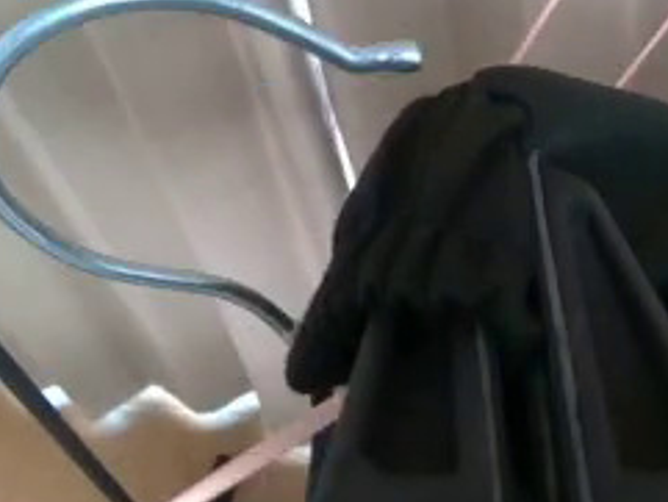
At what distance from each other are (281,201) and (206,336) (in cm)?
35.3

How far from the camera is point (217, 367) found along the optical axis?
134.0 cm

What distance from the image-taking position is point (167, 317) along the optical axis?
1250 millimetres

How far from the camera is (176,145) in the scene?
94.7 cm

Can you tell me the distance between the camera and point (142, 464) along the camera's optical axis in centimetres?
147.9

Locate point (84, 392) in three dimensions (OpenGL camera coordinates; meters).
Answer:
(-0.392, -0.226, -1.487)

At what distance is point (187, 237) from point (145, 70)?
268mm

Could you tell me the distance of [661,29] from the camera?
27.43 inches

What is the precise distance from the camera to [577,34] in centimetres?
72.1

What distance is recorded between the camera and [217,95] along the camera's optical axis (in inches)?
34.27

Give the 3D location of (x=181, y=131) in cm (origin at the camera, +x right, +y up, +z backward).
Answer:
(-15.0, 12.1, -92.8)

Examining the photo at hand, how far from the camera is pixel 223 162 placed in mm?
955

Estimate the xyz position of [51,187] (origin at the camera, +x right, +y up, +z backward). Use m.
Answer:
(-0.314, 0.072, -1.047)

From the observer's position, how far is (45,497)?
1.468 metres
